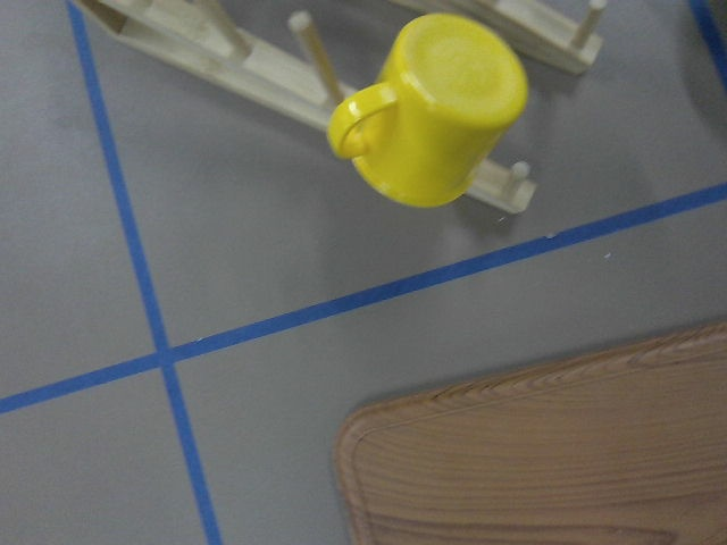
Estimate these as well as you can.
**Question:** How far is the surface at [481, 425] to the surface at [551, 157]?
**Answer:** 6.8 in

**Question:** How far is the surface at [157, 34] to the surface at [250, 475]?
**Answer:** 11.8 in

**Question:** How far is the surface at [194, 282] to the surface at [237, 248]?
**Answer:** 1.5 in

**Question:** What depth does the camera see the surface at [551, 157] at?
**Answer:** 13.2 in or so.

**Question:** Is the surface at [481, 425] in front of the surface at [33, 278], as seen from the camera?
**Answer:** yes

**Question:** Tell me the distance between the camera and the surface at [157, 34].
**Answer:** That's 13.9 in.

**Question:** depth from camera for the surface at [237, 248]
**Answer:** I'd say 14.0 in.

